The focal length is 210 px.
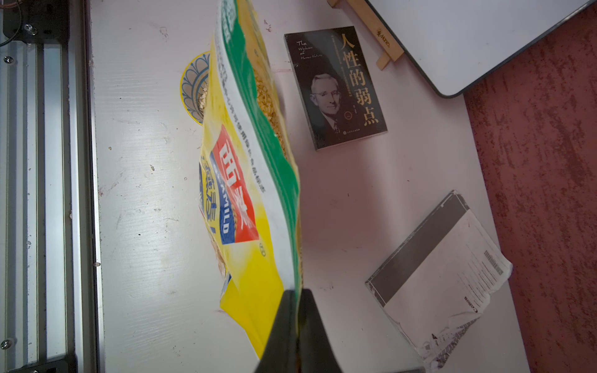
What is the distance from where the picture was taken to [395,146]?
41.4cm

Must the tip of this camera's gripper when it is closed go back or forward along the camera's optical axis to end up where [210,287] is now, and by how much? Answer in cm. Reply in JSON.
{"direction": "forward", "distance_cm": 21.9}

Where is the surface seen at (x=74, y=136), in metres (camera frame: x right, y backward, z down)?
(-0.323, -0.306, -0.063)

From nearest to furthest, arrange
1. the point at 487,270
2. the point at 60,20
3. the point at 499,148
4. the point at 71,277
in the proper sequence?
the point at 71,277
the point at 60,20
the point at 487,270
the point at 499,148

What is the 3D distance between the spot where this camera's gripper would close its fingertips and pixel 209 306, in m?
0.278

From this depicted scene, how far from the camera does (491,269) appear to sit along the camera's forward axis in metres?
0.404

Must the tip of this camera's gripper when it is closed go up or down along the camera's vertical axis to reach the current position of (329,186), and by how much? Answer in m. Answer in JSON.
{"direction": "up", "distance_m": 0.044}

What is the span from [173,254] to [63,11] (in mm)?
382

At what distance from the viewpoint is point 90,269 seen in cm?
29.1

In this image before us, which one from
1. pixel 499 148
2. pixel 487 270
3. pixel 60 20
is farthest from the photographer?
pixel 499 148

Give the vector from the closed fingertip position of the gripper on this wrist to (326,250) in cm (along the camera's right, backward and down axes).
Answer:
(5.2, -26.3, 5.7)

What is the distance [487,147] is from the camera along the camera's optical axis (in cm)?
45.3

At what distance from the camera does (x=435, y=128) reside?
17.31 inches

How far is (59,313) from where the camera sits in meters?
0.274

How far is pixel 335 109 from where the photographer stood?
0.382m

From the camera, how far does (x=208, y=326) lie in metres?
0.306

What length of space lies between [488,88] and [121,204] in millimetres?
705

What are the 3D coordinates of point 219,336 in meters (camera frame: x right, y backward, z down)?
(-0.111, -0.308, 0.211)

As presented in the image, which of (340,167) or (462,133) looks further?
(462,133)

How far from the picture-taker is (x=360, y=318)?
354mm

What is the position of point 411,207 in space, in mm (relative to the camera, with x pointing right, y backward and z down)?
(224, -404, 44)

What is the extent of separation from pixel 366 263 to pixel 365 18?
411 mm

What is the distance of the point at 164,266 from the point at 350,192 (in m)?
0.318

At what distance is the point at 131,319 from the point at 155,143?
23.6cm

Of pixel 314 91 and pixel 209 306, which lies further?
pixel 314 91

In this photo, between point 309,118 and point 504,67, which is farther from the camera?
point 504,67

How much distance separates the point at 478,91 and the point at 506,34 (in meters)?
0.173
